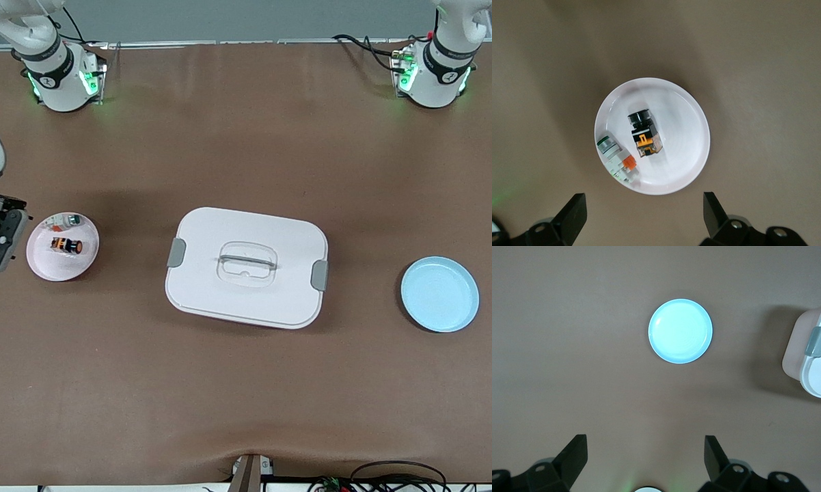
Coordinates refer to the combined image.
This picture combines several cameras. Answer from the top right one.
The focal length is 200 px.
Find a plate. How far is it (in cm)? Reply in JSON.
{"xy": [700, 138], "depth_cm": 29.5}
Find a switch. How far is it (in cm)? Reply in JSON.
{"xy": [644, 135], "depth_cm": 28.6}
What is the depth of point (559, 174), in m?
0.380
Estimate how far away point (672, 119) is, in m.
0.305
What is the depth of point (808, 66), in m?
0.255
